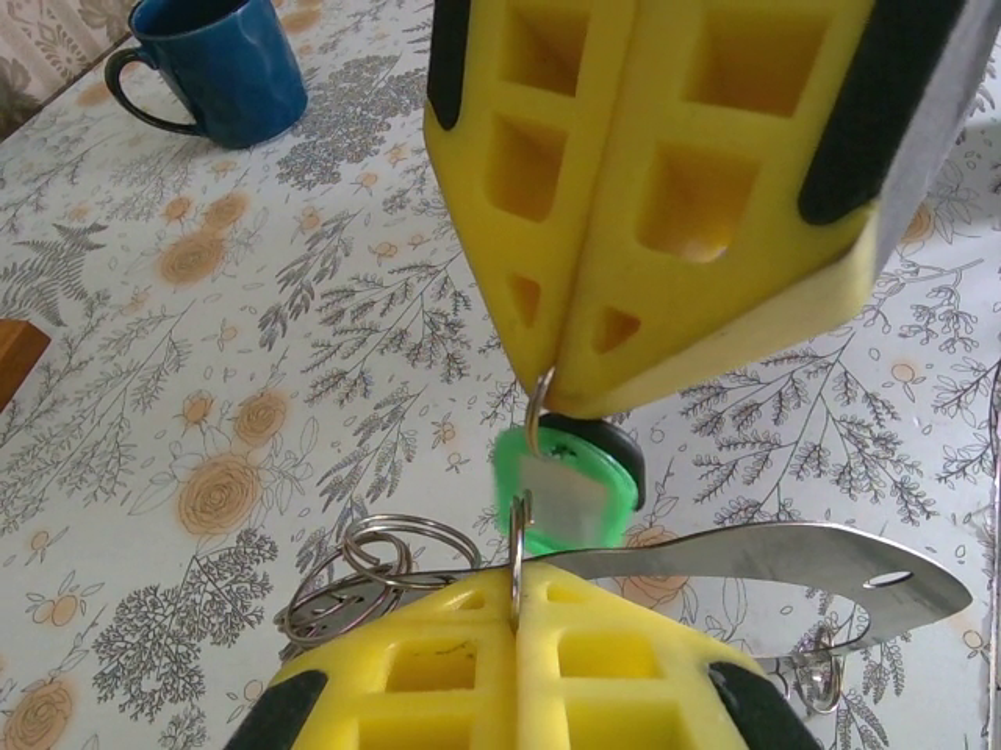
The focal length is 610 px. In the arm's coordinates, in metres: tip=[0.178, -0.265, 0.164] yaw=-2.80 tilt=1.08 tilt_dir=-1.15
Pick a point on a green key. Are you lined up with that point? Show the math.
Green key: pixel (560, 488)
Where the gripper would land if it went straight down: (585, 717)
Error right in the picture: about 0.009 m, ignoring height (the point only appears left of the landing spot because of the viewpoint)
Error up in the picture: about 0.013 m
Picture right, in the arm's axes = (cos(yaw), sin(yaw)) = (cos(-2.80), sin(-2.80)) = (-0.942, -0.335)
Picture up, in the arm's axes = (-sin(yaw), cos(yaw)) = (0.335, -0.942)
Move = error right * picture right + error up * picture up = 0.009 * (-0.942, -0.335) + 0.013 * (0.335, -0.942) = (-0.004, -0.015) m
Target = tip + move = (0.178, -0.265) + (-0.004, -0.015) = (0.174, -0.280) m
Length of the move = sqrt((-0.004)^2 + (-0.015)^2) = 0.016 m
Lined up (within 0.02 m)? 0.016 < 0.02, so yes
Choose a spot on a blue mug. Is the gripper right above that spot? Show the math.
Blue mug: pixel (211, 71)
Where the gripper would land if it went straight down: (585, 717)
Error right in the picture: about -0.199 m
Error up in the picture: about 0.355 m
Picture right, in the arm's axes = (cos(yaw), sin(yaw)) = (cos(-2.80), sin(-2.80)) = (-0.942, -0.335)
Picture up, in the arm's axes = (-sin(yaw), cos(yaw)) = (0.335, -0.942)
Move = error right * picture right + error up * picture up = -0.199 * (-0.942, -0.335) + 0.355 * (0.335, -0.942) = (0.306, -0.268) m
Target = tip + move = (0.178, -0.265) + (0.306, -0.268) = (0.484, -0.533) m
Length of the move = sqrt(0.306^2 + (-0.268)^2) = 0.407 m
Lined up (within 0.02 m)? 0.407 >= 0.02, so no
